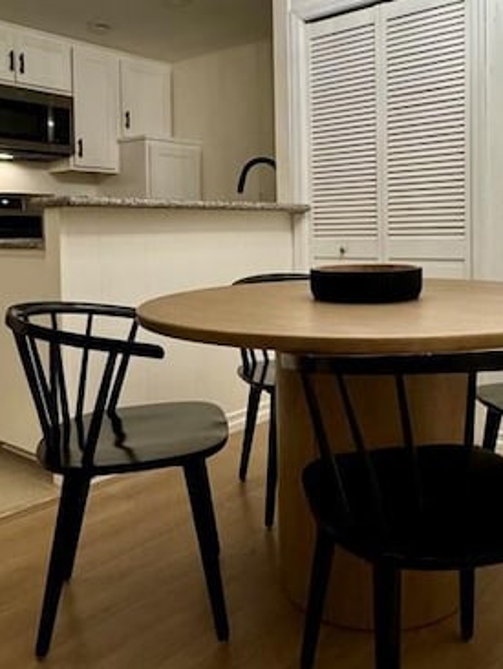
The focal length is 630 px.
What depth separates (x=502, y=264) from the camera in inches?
102

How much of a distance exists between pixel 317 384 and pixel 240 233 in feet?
5.61

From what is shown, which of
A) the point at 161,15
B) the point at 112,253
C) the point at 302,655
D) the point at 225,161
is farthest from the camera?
the point at 225,161

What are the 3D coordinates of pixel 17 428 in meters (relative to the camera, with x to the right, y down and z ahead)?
(-0.93, 0.35, 2.79)

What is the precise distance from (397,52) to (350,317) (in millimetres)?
2038

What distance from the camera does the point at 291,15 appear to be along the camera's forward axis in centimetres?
317

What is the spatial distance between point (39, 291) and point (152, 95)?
3.27m

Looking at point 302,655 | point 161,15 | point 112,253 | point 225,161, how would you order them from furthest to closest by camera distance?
point 225,161 > point 161,15 > point 112,253 > point 302,655

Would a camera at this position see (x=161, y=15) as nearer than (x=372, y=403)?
No

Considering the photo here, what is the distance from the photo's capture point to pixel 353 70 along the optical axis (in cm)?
297

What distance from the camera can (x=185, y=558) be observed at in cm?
202

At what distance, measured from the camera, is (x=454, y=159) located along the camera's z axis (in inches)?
106

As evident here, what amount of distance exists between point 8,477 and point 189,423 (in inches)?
51.5

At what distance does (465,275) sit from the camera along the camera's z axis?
2727 mm

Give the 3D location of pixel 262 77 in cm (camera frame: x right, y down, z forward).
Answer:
(10, -200, 466)

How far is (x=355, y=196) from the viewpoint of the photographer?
3.09m

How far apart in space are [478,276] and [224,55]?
10.7 feet

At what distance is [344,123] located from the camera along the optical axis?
120 inches

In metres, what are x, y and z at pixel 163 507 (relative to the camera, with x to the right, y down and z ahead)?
(-0.29, 0.58, 2.39)

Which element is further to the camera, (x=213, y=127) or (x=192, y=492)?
(x=213, y=127)

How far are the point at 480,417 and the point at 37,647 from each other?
2146 millimetres

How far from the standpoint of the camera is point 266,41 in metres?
4.62

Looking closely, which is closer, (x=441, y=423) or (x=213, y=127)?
(x=441, y=423)
